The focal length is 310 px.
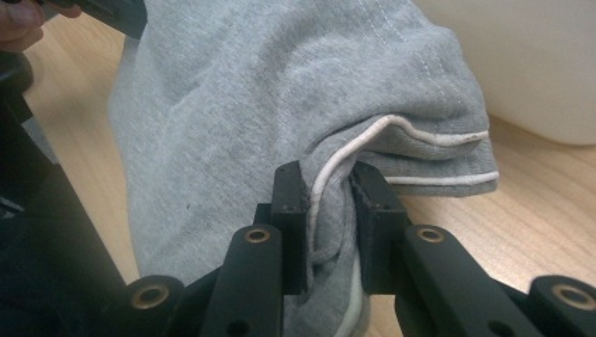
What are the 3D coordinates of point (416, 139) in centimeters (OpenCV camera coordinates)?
(3.6, -0.9, 9.3)

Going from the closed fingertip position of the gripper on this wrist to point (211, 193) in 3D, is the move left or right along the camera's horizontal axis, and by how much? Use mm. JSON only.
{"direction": "left", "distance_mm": 37}

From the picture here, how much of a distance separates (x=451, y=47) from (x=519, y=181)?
116 millimetres

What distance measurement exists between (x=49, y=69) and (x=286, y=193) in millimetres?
398

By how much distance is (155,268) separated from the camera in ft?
0.37

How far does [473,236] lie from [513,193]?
0.04 metres

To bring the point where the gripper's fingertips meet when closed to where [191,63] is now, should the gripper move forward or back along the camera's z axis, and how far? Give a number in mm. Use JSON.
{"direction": "forward", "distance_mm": 24}

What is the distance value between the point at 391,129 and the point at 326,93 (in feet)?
0.08

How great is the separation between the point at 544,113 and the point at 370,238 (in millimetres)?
180

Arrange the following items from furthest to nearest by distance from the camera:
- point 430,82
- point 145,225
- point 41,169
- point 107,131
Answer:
point 41,169
point 107,131
point 145,225
point 430,82

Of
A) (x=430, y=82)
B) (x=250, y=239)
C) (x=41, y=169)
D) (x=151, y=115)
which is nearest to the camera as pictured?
(x=250, y=239)

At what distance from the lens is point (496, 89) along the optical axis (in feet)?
0.65

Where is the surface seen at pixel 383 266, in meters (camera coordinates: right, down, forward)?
(0.021, 0.025, 0.076)

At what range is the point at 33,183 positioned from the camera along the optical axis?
0.40m

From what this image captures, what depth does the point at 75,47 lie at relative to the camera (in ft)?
1.16

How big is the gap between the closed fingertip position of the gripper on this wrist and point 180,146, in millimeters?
58

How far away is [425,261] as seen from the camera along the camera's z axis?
2.41 inches

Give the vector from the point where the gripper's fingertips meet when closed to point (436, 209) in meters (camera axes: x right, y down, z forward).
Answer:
(0.070, 0.017, 0.060)

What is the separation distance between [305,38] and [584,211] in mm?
167

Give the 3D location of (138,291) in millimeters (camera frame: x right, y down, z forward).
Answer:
(-29, 22, 55)

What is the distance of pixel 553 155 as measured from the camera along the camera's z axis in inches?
6.81

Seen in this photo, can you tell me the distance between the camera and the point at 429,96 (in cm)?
9.0

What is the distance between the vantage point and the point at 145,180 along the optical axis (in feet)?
0.45

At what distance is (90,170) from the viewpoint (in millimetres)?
249

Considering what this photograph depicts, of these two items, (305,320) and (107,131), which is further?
(107,131)

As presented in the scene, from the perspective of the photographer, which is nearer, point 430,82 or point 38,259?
point 430,82

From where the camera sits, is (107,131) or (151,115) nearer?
(151,115)
